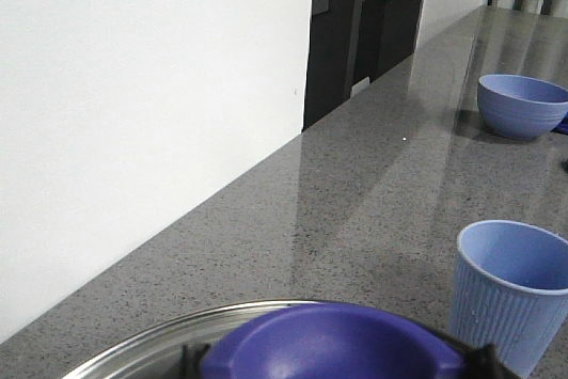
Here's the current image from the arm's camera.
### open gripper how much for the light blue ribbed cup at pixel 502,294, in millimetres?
73

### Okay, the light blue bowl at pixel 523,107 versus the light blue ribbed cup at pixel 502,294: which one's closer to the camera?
light blue ribbed cup

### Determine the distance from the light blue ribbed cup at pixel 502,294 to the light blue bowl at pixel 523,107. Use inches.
20.6

